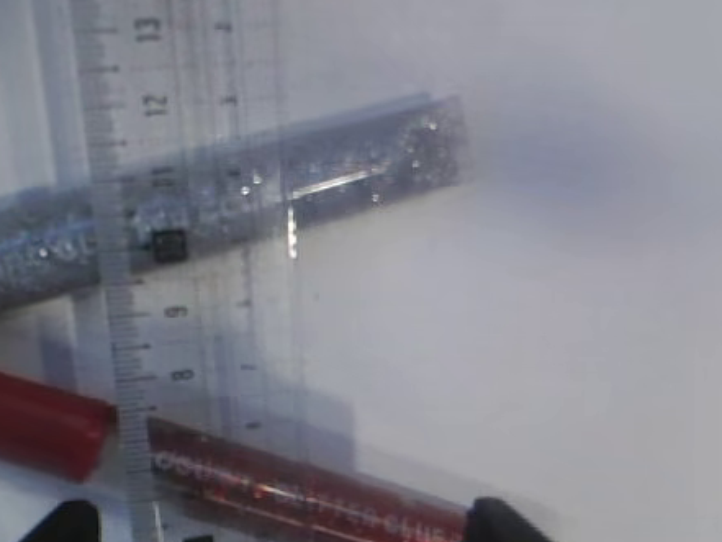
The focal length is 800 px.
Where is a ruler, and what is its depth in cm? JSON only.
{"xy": [177, 66], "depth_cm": 12.5}
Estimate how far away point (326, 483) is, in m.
0.140
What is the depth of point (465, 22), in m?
0.135
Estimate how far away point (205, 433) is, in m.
0.133
